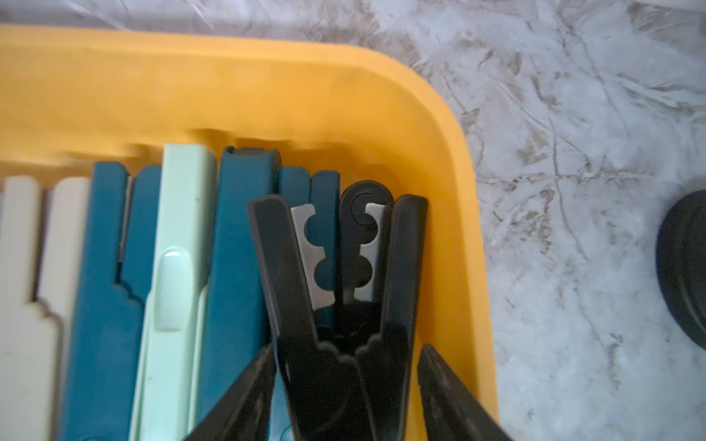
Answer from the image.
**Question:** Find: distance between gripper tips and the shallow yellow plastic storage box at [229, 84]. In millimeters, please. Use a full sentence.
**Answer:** The shallow yellow plastic storage box at [229, 84] sits 115mm from the gripper's fingertips.

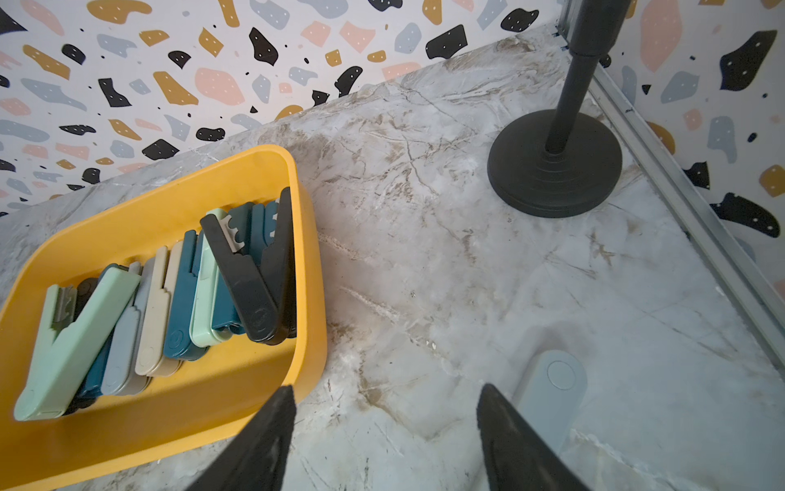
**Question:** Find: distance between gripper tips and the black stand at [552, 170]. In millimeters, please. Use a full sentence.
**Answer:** The black stand at [552, 170] sits 246mm from the gripper's fingertips.

